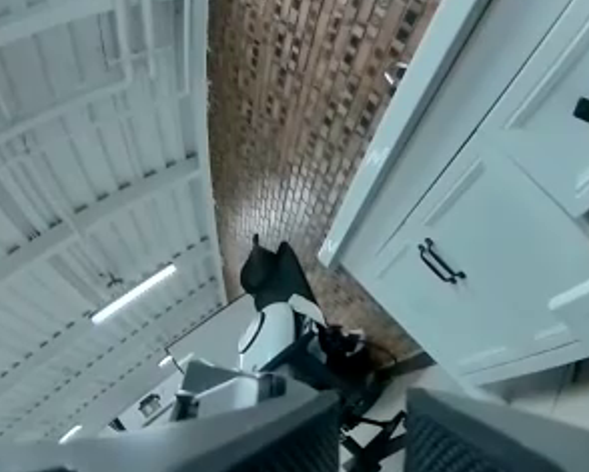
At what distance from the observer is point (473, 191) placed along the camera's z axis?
463 millimetres

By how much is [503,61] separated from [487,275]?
1.334 ft

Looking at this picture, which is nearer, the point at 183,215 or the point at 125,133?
the point at 125,133

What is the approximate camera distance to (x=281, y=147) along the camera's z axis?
1.666m

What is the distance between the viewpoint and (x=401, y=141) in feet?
1.680

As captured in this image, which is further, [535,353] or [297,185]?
[297,185]

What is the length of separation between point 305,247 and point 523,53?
177.4 cm

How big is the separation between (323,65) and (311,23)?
0.177m

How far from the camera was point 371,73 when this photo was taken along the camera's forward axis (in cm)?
98.7

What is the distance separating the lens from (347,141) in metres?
1.261

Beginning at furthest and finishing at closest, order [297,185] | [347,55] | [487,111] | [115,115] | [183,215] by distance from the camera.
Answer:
[183,215]
[115,115]
[297,185]
[347,55]
[487,111]

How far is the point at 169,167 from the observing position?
9.306ft

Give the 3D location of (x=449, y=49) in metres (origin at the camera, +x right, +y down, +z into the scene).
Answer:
(0.203, -0.267, 0.343)

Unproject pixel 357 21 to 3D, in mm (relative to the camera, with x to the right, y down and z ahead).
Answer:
(184, -759, 916)

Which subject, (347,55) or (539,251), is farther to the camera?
(347,55)

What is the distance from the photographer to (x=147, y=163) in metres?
2.624

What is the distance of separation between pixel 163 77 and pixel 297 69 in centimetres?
135.4

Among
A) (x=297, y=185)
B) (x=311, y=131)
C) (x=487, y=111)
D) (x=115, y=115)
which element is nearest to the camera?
(x=487, y=111)

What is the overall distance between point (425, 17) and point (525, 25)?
0.607 m

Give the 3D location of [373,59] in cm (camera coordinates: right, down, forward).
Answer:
(25.3, -63.1, 95.3)

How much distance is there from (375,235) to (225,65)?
154.3 centimetres

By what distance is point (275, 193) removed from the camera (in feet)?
6.466

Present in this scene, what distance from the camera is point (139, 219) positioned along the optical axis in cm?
300.7
